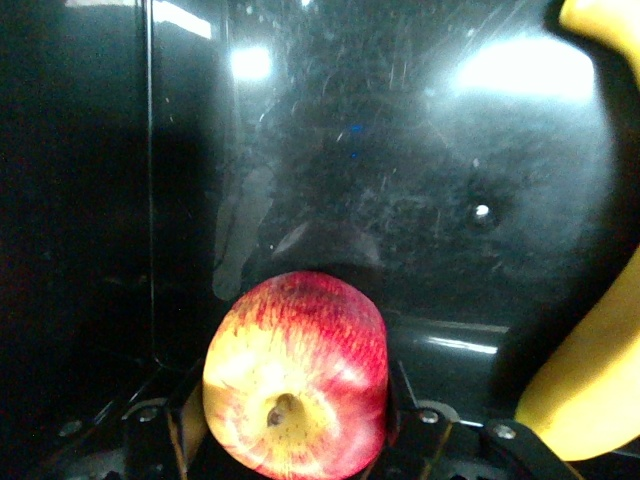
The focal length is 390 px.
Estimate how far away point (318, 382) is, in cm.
12.4
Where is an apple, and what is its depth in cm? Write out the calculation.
Position in the image: (298, 375)
Opposite edges: (203, 375), (388, 375)
Span in pixels = 388 - 203 = 185 px
True span ≈ 6.4 cm
Distance = focal length * true span / span in pixels = 390 * 6.4 / 185 = 13.5 cm
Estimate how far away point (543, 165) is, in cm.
15.8
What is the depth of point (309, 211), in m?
0.176
